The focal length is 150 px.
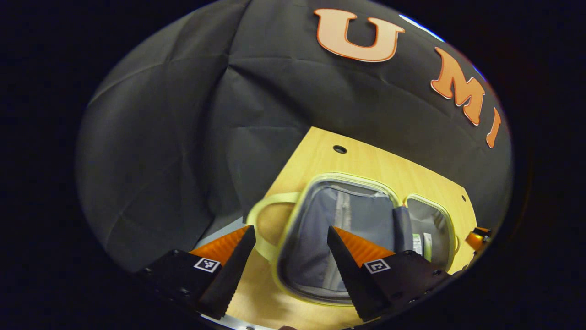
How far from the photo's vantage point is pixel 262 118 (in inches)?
25.20

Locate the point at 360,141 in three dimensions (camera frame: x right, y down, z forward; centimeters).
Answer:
(32.2, -14.1, 63.5)

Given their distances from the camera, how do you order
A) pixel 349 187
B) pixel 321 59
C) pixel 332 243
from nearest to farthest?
pixel 332 243 → pixel 349 187 → pixel 321 59

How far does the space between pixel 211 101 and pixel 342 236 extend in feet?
2.130

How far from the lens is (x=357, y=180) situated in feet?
1.060

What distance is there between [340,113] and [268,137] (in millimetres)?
361

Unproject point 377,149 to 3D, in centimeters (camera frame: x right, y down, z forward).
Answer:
(40.7, -9.9, 60.9)

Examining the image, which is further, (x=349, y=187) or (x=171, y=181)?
(x=171, y=181)

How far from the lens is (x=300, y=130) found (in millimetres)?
695

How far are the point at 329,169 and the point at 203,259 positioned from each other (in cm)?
42.0

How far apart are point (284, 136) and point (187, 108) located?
0.467m

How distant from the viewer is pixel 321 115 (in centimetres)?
61.1

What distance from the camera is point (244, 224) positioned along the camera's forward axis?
862 millimetres

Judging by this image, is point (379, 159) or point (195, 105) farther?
point (379, 159)

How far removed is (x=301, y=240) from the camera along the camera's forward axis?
0.211 m

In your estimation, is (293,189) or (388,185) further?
(388,185)

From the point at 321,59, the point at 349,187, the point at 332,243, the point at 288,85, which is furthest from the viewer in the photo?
the point at 288,85

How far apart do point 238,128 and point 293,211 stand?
0.565 metres

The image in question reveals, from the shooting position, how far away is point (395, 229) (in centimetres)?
22.3

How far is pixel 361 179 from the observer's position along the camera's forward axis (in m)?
0.324

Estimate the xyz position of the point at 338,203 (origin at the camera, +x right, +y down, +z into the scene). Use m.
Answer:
(0.097, 0.086, 0.293)

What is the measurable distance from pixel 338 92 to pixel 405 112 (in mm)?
299

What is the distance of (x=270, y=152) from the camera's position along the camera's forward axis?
730mm
